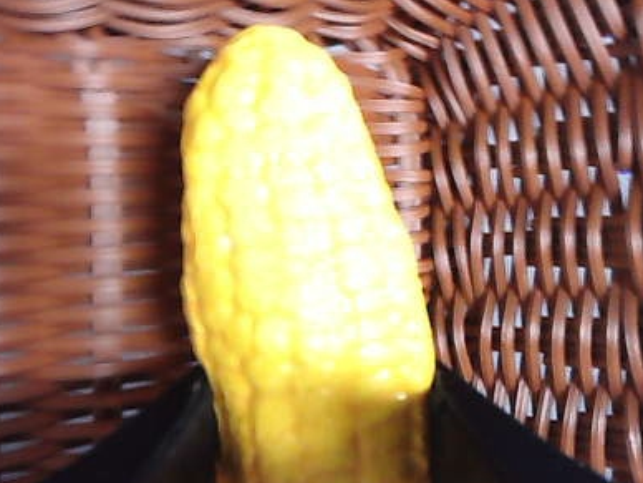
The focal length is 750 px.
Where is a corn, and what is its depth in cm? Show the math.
Position in the image: (300, 282)
Endpoints: (197, 355), (427, 317)
Span in the image = sqrt((427 - 197)^2 + (355 - 317)^2) = 233 px
True span ≈ 3.8 cm
Depth = focal length * true span / span in the image = 750 * 3.8 / 233 = 12.2 cm
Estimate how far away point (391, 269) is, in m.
0.123
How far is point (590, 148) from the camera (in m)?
0.163
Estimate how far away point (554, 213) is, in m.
0.171
